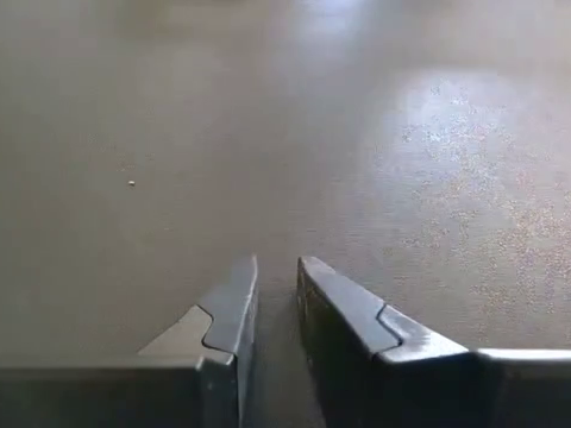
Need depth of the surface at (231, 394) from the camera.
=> 0.059 m from the camera.
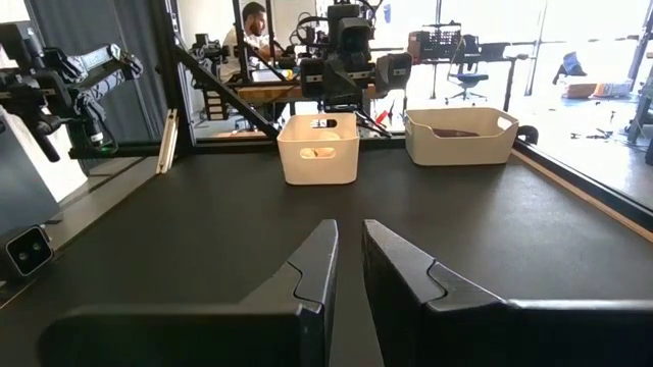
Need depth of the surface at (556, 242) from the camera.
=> 0.362 m from the camera.
